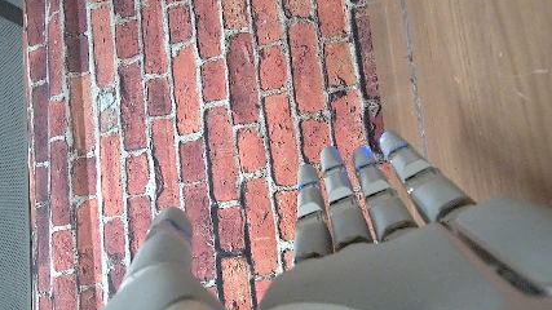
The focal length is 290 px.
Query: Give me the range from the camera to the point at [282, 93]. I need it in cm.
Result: 61.2 cm or so.
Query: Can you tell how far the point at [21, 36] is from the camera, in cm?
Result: That's 152.3 cm.
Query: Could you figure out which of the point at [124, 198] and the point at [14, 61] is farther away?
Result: Looks like the point at [14, 61].
